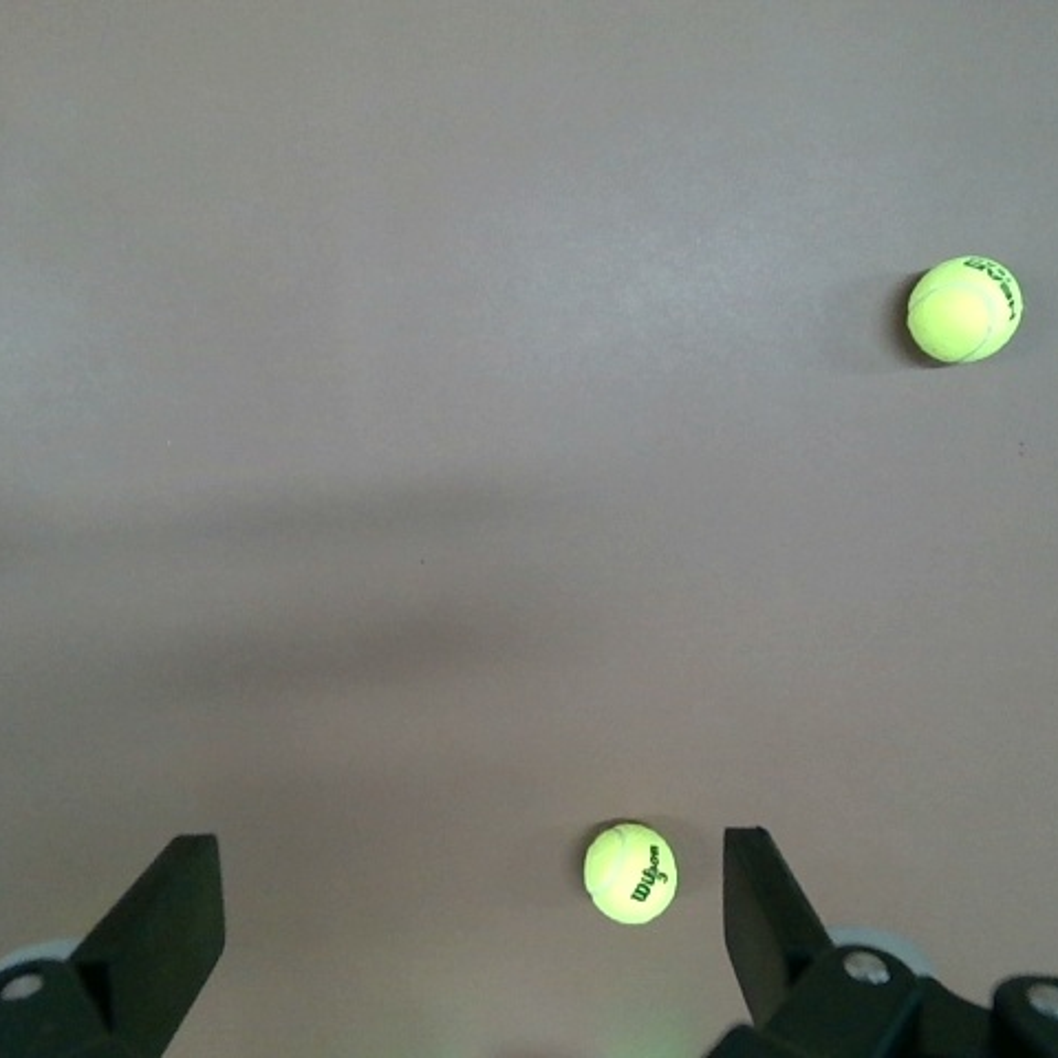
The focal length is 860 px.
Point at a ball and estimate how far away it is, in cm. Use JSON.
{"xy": [968, 303], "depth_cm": 52.4}
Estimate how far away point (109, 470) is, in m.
0.61
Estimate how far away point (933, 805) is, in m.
0.65
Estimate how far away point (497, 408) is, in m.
0.60
